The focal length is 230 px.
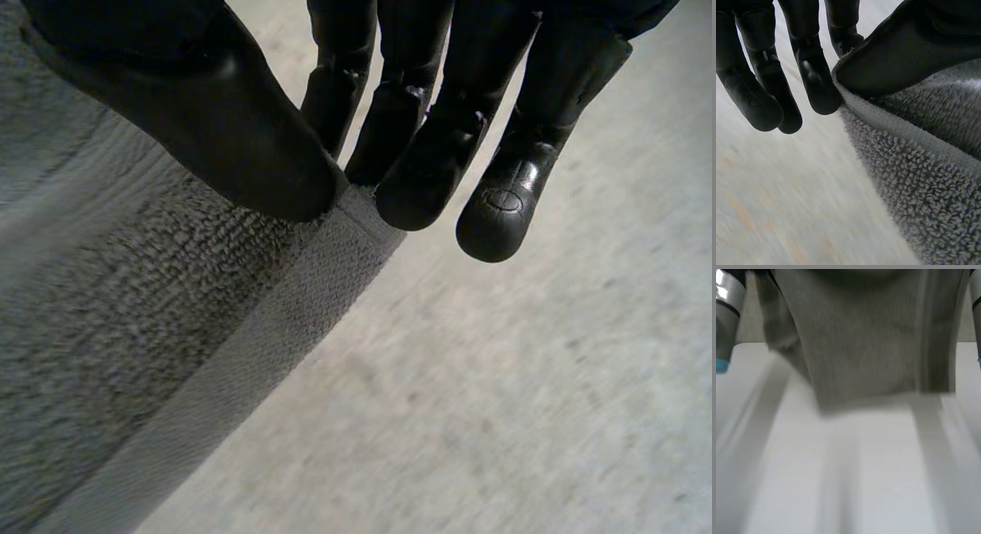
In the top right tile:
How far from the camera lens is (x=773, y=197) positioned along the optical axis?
0.522m

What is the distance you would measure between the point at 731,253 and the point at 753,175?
177 mm

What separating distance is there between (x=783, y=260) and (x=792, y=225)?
0.071 metres

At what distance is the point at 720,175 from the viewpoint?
55.2 cm

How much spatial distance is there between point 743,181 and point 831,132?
25.4cm

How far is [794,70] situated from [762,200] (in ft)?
1.336

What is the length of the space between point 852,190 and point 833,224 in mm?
86

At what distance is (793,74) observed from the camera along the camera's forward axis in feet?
2.271

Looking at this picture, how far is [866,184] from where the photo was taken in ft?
1.709

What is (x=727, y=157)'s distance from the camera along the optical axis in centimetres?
57.4

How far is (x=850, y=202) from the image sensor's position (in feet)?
1.657

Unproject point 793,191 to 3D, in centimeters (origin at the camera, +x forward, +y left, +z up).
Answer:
(52.6, 13.1, -13.9)

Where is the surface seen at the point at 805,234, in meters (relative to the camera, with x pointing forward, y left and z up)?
(0.481, 0.095, -0.223)

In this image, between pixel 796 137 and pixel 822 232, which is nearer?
pixel 822 232

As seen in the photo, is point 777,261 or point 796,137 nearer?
point 777,261

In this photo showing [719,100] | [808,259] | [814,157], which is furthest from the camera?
[719,100]

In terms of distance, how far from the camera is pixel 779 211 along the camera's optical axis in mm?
506

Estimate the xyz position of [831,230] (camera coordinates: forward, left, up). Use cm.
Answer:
(48.0, 3.7, -21.3)

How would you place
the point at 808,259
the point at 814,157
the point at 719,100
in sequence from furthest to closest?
the point at 719,100
the point at 814,157
the point at 808,259

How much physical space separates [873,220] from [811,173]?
0.591ft

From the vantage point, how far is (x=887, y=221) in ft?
1.598

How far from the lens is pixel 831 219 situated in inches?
19.30

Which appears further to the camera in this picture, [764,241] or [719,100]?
[719,100]
